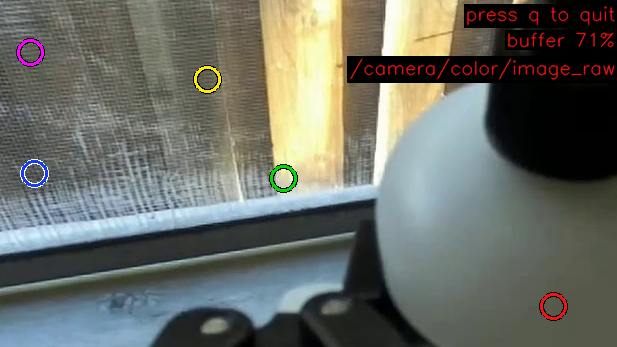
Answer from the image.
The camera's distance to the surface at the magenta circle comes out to 9.5 inches.
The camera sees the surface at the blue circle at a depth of 10.9 inches.
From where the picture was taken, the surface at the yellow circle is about 10.3 inches away.
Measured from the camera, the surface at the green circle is 12.0 inches away.
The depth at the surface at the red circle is 4.4 inches.
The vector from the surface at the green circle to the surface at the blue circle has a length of 3.6 inches.
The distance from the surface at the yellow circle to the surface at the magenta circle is 2.2 inches.
